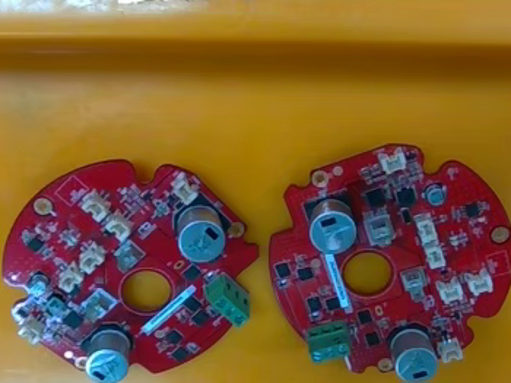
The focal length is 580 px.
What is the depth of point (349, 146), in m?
0.212
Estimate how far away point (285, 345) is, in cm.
24.1
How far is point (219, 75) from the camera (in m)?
0.201
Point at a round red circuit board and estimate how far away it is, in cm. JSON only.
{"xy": [83, 237], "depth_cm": 20.8}
